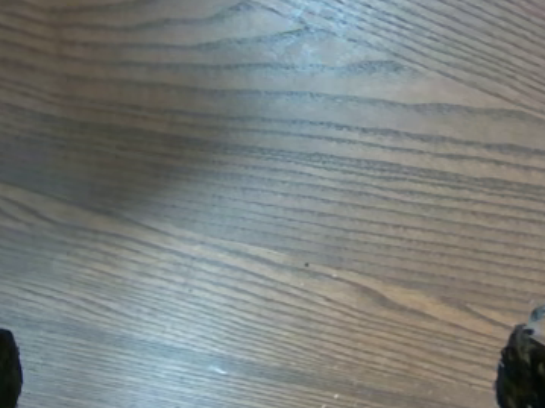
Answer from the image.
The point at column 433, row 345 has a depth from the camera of 32 centimeters.
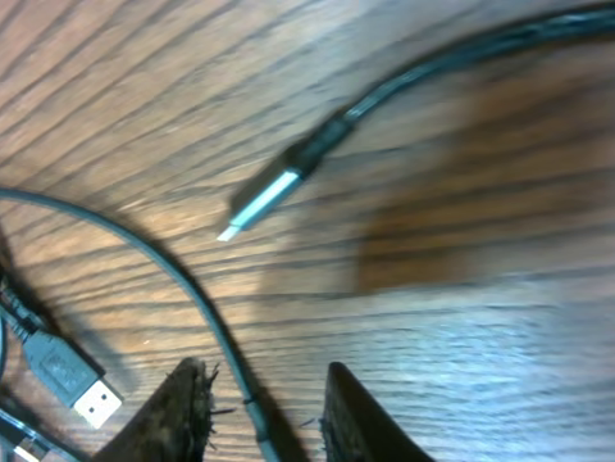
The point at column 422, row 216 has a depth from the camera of 10 centimeters.
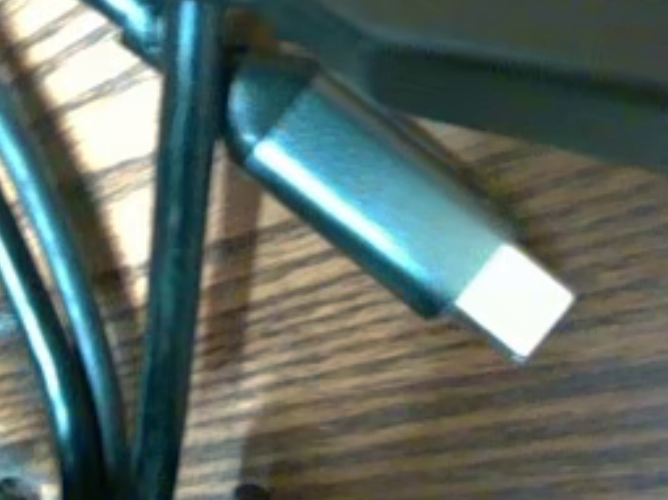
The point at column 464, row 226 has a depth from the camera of 7 centimeters.
